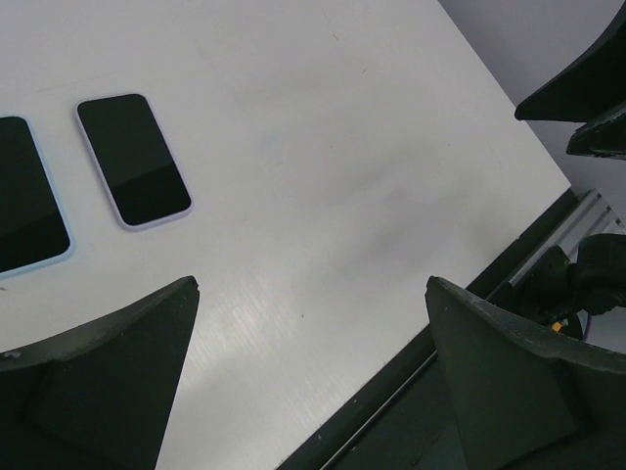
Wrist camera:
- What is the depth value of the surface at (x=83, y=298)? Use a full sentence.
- The z-distance from the camera to the surface at (x=83, y=298) is 34.0cm.
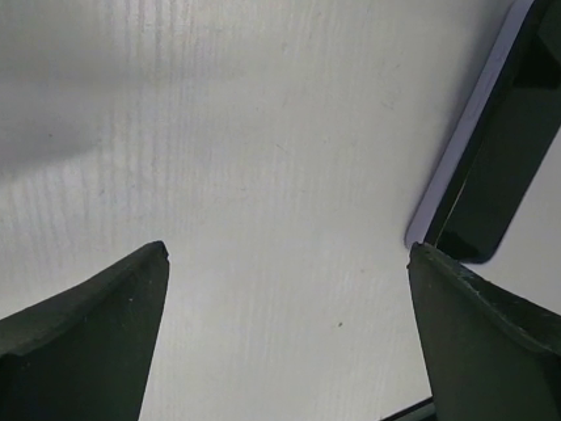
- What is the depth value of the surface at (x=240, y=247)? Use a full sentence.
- The z-distance from the camera to the surface at (x=240, y=247) is 22.3cm.
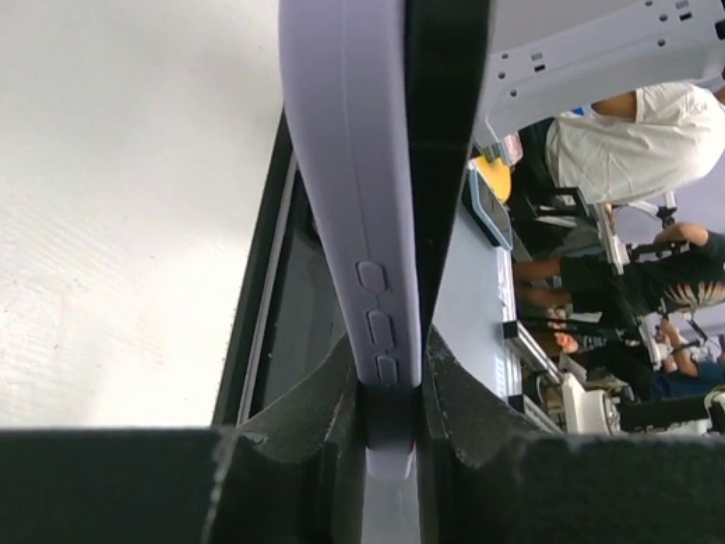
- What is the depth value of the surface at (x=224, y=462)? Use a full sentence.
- The z-distance from the camera to the surface at (x=224, y=462) is 3.8cm.
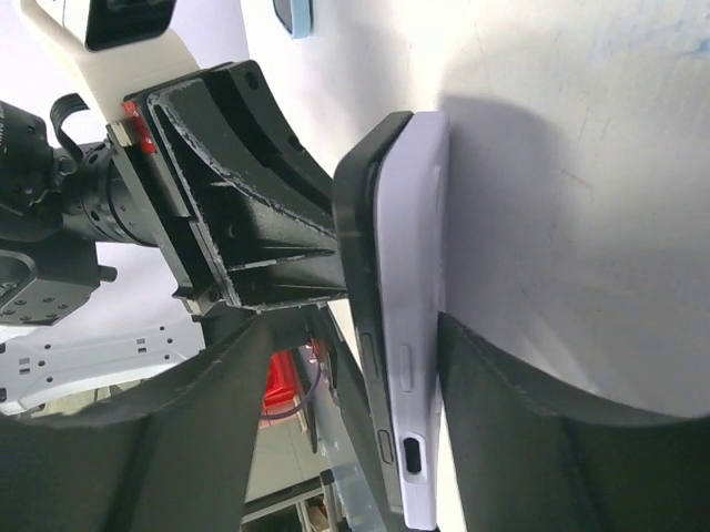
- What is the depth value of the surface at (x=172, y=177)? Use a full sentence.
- The z-distance from the camera to the surface at (x=172, y=177) is 17.0cm.
